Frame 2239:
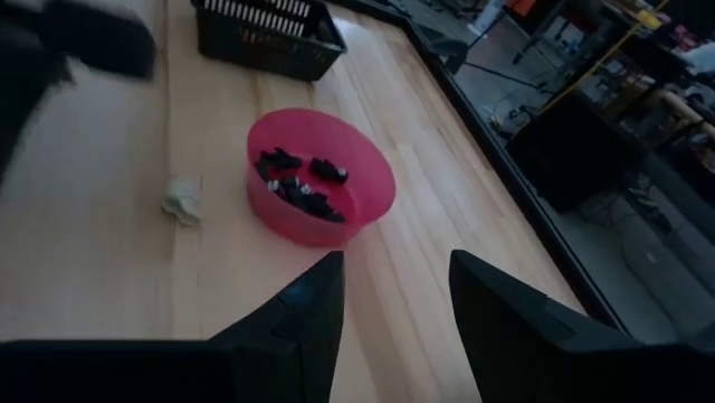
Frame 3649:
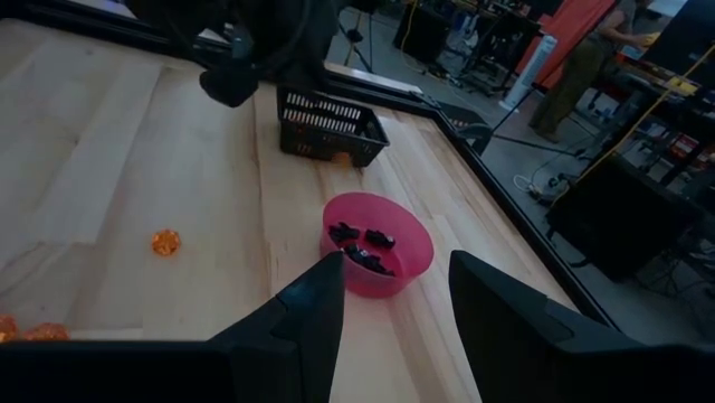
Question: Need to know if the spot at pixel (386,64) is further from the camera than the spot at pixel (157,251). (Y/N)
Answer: Y.

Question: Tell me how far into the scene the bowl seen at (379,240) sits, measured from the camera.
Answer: 409 mm.

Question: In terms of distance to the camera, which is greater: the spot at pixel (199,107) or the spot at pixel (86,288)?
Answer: The spot at pixel (199,107).

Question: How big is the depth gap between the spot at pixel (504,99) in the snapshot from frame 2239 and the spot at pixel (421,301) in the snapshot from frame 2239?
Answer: 2761 mm.

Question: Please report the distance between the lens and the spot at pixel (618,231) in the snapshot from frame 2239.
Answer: 2414 mm.

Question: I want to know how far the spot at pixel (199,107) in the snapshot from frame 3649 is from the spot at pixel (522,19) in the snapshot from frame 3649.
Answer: 4526 mm.

